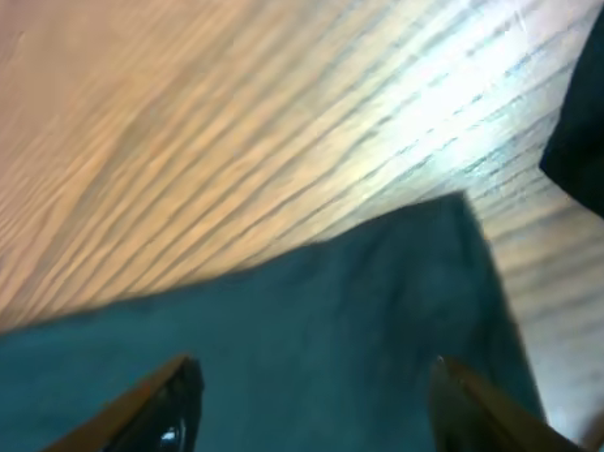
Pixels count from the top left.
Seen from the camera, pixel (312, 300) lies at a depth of 17.8cm.
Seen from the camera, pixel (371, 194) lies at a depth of 15.7cm.
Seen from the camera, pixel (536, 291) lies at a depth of 13.7cm.
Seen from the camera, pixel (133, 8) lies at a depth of 19.0cm.
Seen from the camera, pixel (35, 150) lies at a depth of 24.2cm.
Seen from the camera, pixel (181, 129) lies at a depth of 19.1cm.
